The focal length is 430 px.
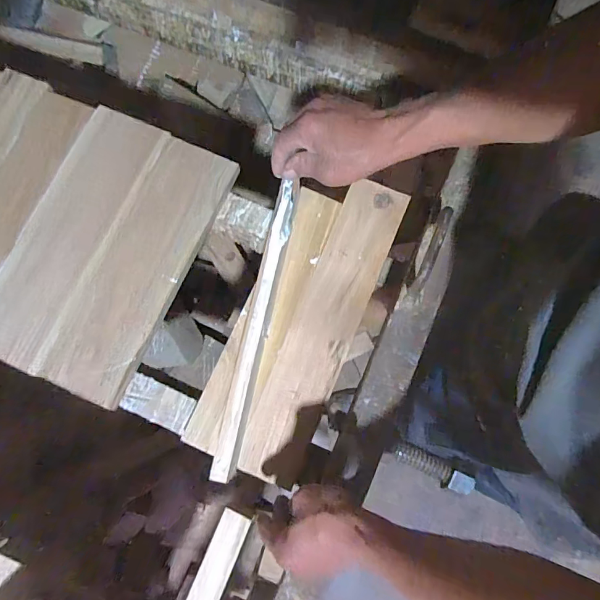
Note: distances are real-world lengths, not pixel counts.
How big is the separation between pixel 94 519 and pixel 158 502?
113mm

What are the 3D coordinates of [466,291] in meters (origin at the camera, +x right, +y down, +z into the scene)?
(0.238, -0.013, 0.609)

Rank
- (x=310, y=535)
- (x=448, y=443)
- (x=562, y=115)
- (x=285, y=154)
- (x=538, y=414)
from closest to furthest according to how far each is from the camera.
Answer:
(x=538, y=414) < (x=562, y=115) < (x=310, y=535) < (x=285, y=154) < (x=448, y=443)

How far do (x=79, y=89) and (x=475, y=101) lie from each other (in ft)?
3.817

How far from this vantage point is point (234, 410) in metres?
0.527

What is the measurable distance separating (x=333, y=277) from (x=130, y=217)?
1.022 feet

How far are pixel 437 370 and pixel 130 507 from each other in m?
0.549

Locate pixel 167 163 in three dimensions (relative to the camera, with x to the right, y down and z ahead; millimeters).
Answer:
(-200, -206, 647)

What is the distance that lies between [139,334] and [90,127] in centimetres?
33.1

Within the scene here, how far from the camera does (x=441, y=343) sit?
619 mm

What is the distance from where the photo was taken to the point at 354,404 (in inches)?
20.72

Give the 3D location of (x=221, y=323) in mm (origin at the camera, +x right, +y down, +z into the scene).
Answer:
(-221, 67, 1203)

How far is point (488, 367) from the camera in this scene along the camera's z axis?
1.946ft

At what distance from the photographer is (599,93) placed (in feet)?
1.138

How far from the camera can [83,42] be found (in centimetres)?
109.4

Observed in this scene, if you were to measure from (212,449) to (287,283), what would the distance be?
24.6cm

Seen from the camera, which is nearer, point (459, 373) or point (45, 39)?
point (459, 373)

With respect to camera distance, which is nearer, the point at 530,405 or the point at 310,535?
the point at 530,405

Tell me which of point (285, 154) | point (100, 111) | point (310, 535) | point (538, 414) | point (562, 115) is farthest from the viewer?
point (100, 111)

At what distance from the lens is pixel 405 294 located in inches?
21.58

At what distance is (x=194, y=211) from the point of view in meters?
0.638

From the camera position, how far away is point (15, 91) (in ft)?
2.264
